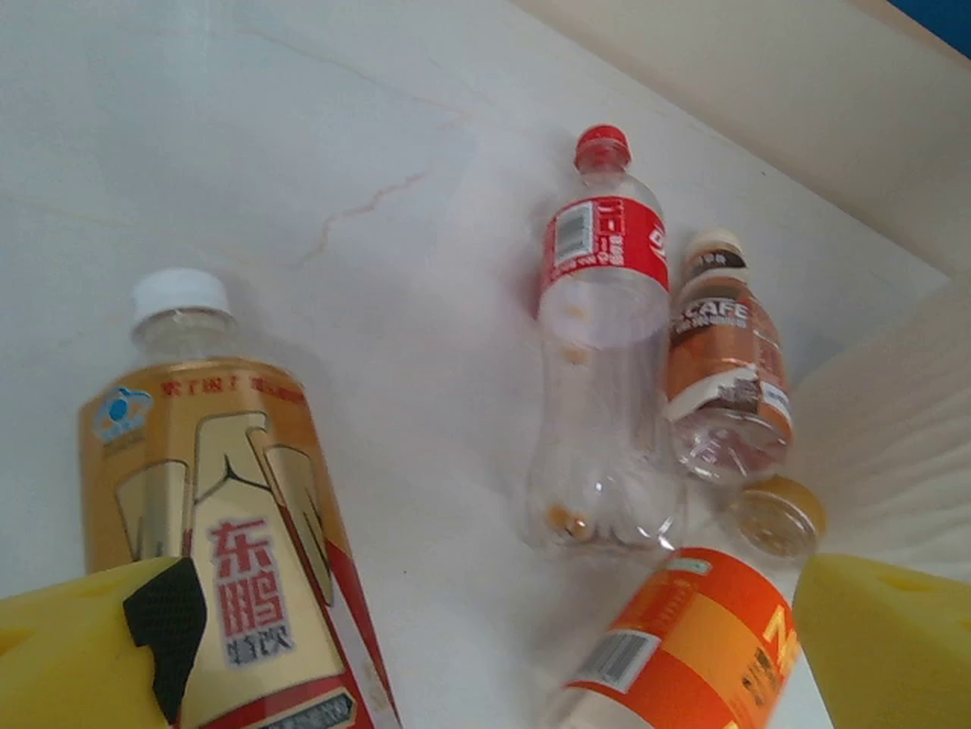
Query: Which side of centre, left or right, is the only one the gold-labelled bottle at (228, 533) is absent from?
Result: Right
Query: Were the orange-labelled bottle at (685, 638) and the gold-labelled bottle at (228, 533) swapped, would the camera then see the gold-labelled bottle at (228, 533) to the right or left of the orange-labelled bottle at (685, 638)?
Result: Right
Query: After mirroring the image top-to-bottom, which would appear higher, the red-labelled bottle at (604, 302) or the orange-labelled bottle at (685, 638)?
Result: The orange-labelled bottle
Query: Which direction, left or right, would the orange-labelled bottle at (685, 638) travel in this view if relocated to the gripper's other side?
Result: Left
